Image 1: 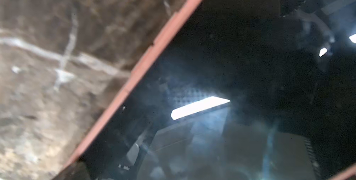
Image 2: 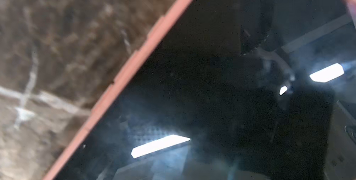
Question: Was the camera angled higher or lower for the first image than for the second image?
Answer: lower

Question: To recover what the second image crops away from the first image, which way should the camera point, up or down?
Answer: down

